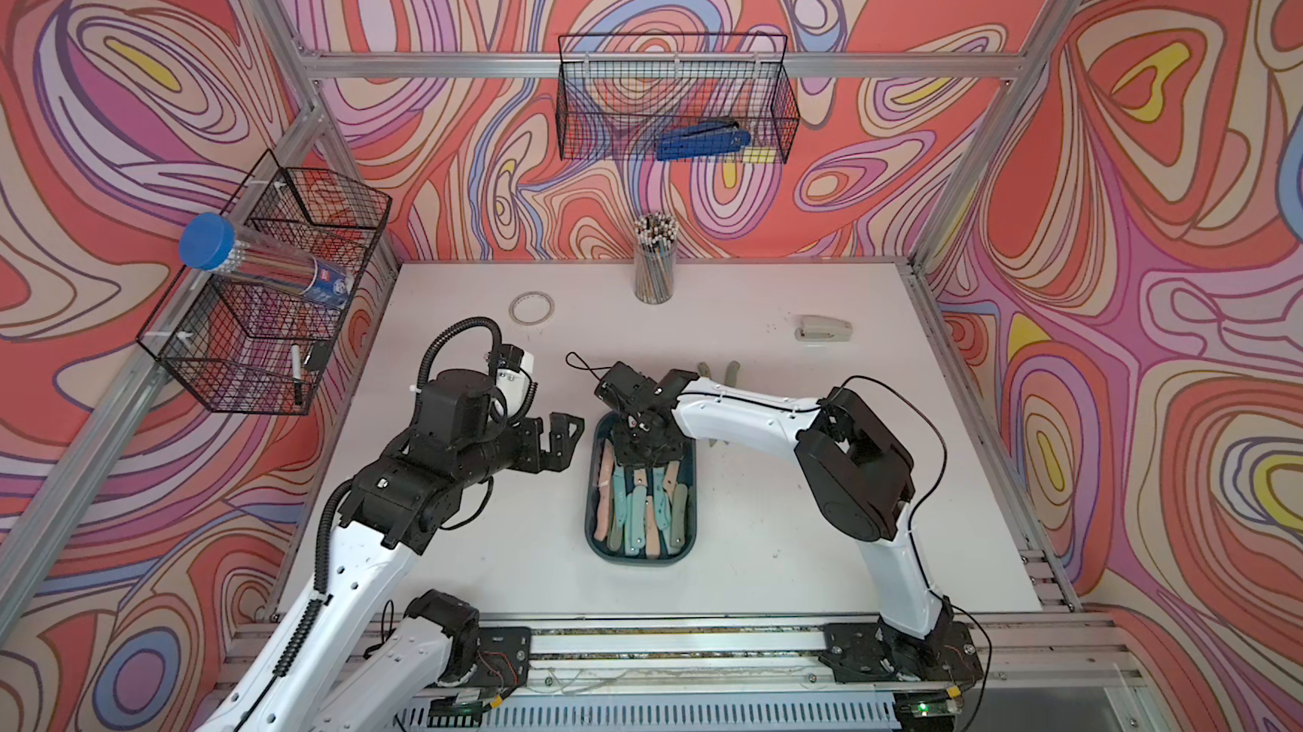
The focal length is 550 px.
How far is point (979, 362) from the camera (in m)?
1.072
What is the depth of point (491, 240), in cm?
122.0
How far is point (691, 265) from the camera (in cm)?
125.2
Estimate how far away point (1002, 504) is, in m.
0.903
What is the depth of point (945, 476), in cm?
53.4
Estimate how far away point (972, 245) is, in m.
1.090
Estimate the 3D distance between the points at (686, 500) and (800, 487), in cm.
19.4
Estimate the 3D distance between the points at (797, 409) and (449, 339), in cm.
35.4
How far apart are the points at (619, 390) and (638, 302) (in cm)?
42.6
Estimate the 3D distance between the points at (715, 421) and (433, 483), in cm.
30.3
